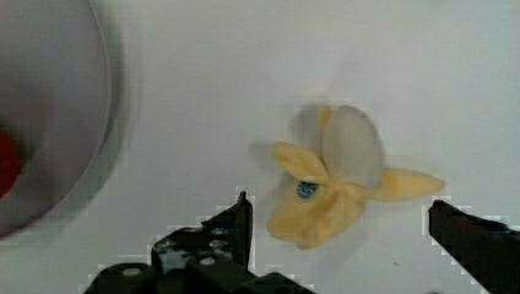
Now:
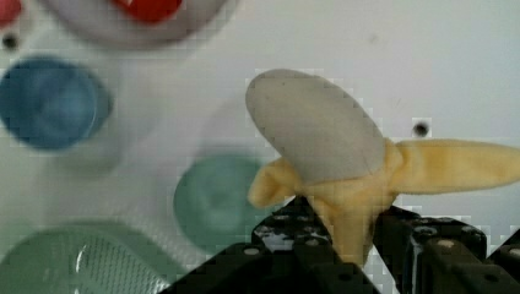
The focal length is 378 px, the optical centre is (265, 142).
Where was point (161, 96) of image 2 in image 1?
out of view
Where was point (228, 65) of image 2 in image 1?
out of view
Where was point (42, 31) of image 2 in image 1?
out of view
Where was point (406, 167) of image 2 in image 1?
moved
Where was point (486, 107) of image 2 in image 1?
out of view
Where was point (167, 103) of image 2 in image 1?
out of view
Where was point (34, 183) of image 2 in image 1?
out of view
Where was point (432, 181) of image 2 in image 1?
moved
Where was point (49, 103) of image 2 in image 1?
out of view
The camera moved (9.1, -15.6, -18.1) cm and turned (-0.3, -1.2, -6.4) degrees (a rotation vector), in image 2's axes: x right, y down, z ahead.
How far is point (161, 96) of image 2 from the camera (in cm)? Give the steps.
Same point in image 1: out of view, so can't triangulate
Depth ≈ 47.8 cm
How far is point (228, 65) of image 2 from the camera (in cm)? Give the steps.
Same point in image 1: out of view, so can't triangulate
Depth ≈ 48.0 cm
